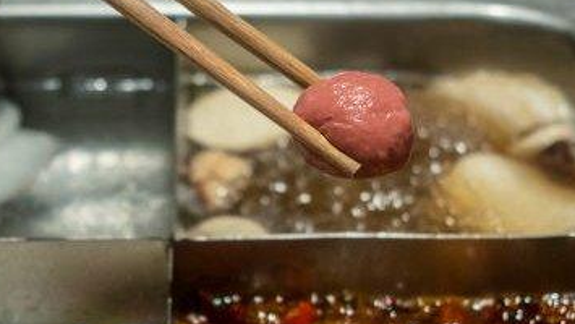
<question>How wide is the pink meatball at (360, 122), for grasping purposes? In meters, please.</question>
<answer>roughly 0.037 m</answer>
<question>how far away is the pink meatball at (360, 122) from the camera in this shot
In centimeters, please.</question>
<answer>Close to 52.0 cm.</answer>
